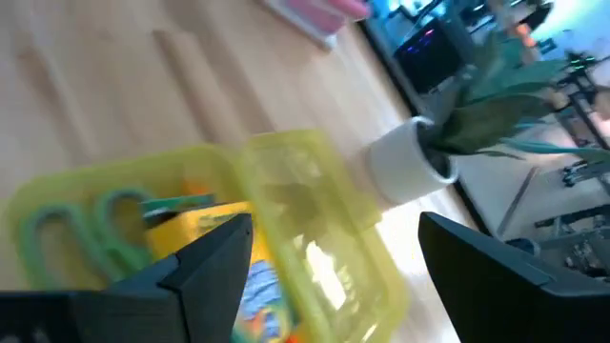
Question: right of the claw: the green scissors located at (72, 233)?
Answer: Nope.

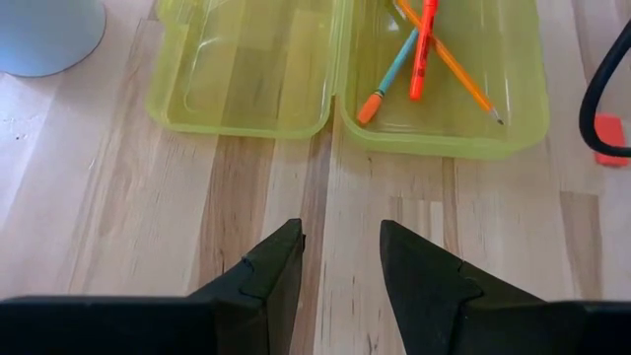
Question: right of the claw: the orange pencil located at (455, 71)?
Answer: Yep.

